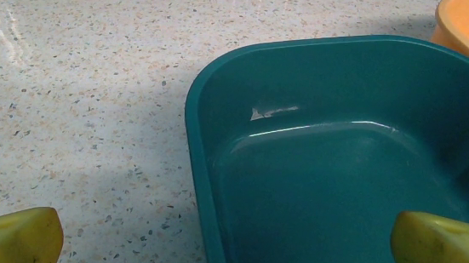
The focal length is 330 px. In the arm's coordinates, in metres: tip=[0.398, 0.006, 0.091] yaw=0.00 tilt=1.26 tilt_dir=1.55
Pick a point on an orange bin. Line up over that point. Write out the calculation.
Orange bin: pixel (463, 13)
Spot straight below the gripper: (221, 246)
Error right in the picture: about 0.172 m
Error up in the picture: about 0.176 m
Picture right, in the arm's axes = (cos(yaw), sin(yaw)) = (cos(0.00), sin(0.00)) = (1.000, 0.000)
Picture up, in the arm's axes = (-sin(yaw), cos(yaw)) = (0.000, 1.000)
Move = error right * picture right + error up * picture up = 0.172 * (1.000, 0.000) + 0.176 * (0.000, 1.000) = (0.172, 0.176) m
Target = tip + move = (0.398, 0.006) + (0.172, 0.176) = (0.570, 0.182) m
Distance to move = sqrt(0.172^2 + 0.176^2) = 0.246 m
Lined up before the move (within 0.02 m)? 0.246 >= 0.02, so no
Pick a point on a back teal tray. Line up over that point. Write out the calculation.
Back teal tray: pixel (321, 137)
Spot straight below the gripper: (221, 246)
Error right in the picture: about 0.066 m
Error up in the picture: about 0.097 m
Picture right, in the arm's axes = (cos(yaw), sin(yaw)) = (cos(0.00), sin(0.00)) = (1.000, 0.000)
Picture up, in the arm's axes = (-sin(yaw), cos(yaw)) = (0.000, 1.000)
Move = error right * picture right + error up * picture up = 0.066 * (1.000, 0.000) + 0.097 * (0.000, 1.000) = (0.066, 0.097) m
Target = tip + move = (0.398, 0.006) + (0.066, 0.097) = (0.464, 0.103) m
Distance to move = sqrt(0.066^2 + 0.097^2) = 0.117 m
Lined up before the move (within 0.02 m)? 0.117 >= 0.02, so no
